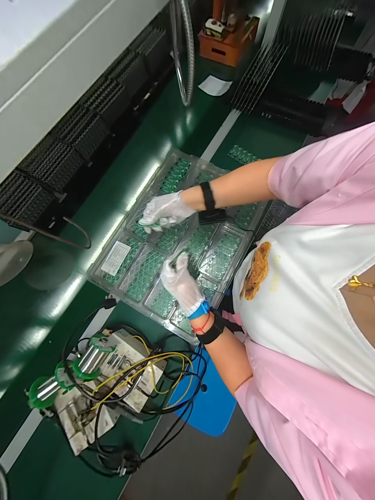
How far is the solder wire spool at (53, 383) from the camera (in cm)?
41.7
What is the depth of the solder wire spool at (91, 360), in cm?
42.9
